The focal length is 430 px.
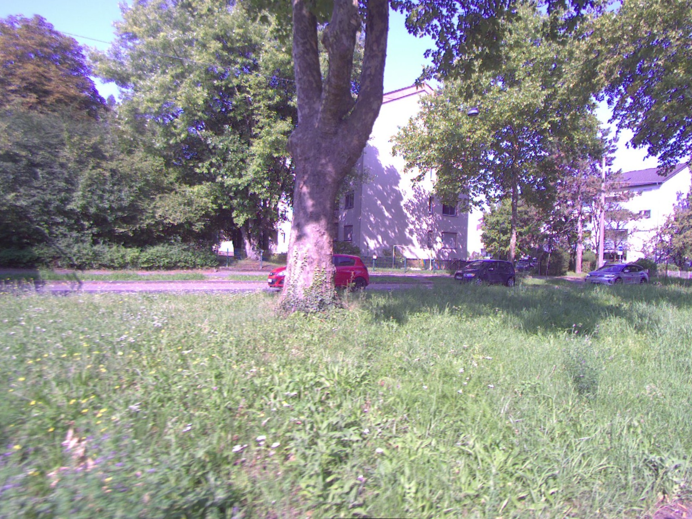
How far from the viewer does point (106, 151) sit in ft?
73.8

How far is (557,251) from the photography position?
1627 inches

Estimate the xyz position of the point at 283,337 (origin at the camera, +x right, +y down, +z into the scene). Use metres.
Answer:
(-0.79, 0.95, 5.49)

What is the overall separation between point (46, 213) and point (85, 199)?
2.20 meters

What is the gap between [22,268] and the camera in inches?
808

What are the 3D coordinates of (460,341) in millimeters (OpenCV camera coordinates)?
(1473, 1008, 5362)

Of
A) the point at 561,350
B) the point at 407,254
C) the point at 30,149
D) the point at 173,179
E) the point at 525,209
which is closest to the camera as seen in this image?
the point at 561,350

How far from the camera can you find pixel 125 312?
251 inches

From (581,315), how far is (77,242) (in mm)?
22256

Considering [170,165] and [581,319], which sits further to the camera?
[170,165]

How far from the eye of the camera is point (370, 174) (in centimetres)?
2750

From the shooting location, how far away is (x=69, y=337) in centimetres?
508

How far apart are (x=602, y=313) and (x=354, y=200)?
91.0 ft

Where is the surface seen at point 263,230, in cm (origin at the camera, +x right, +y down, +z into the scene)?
(-558, -188, 2961)

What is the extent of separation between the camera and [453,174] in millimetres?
25643

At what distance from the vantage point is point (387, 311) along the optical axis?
705 cm

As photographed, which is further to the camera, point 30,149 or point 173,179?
point 173,179

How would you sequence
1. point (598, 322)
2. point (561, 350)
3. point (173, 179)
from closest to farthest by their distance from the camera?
point (561, 350), point (598, 322), point (173, 179)

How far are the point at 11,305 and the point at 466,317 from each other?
7.63 m

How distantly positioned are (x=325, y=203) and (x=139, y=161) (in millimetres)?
22094

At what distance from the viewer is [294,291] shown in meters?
6.39

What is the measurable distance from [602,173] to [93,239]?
1799 inches

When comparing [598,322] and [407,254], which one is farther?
[407,254]
